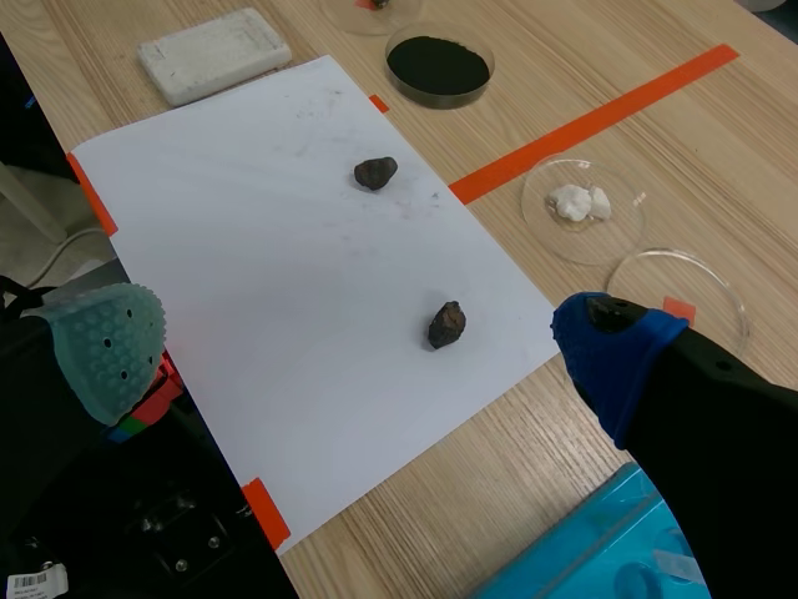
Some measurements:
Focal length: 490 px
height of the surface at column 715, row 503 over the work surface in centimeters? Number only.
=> 20.4
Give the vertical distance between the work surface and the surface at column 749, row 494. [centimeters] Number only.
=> 21.1
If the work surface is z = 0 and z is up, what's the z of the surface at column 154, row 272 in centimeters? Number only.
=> 0.0
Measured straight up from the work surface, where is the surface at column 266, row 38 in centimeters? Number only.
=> 1.8
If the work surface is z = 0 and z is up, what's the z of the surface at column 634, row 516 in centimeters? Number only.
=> 1.6
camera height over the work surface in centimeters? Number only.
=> 28.0
